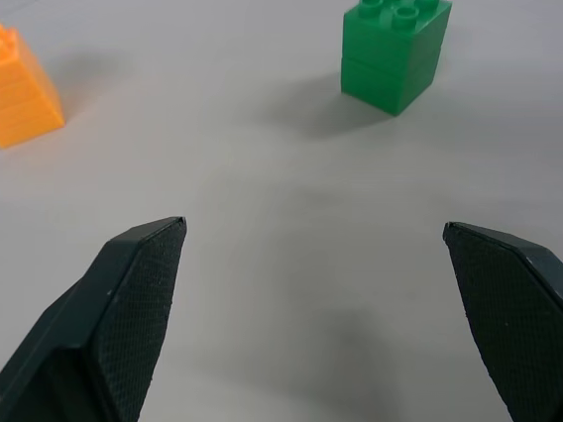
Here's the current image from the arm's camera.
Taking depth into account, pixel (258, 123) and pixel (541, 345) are 0.14 metres apart.
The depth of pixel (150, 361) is 0.08 metres.
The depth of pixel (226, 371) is 0.10 metres.
